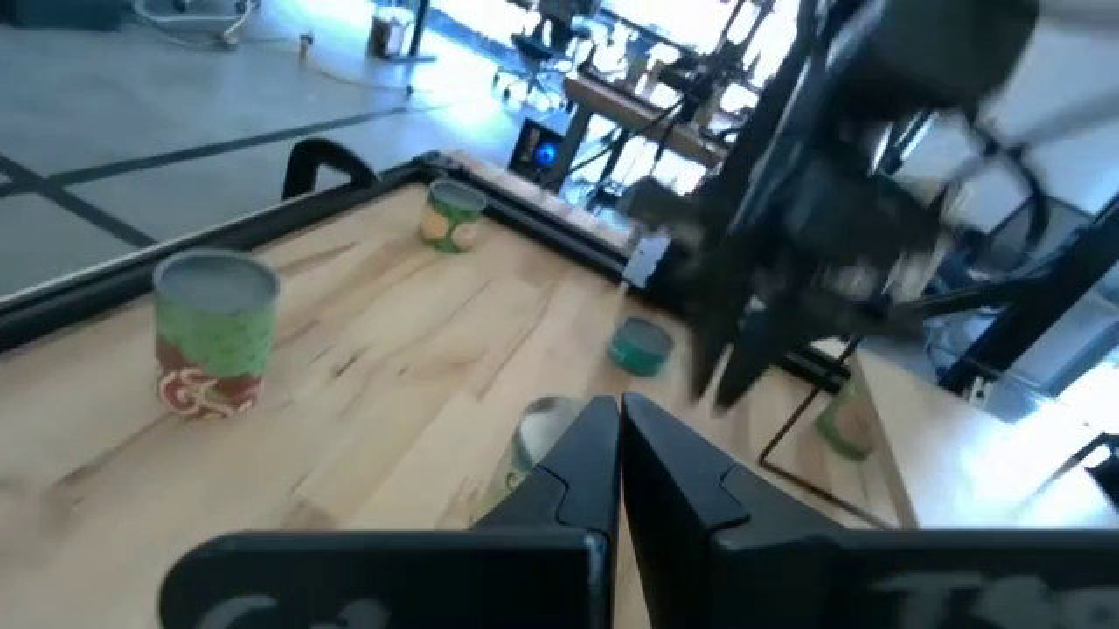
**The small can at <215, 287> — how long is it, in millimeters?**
Approximately 105 mm.

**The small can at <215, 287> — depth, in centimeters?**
Approximately 33.3 cm.

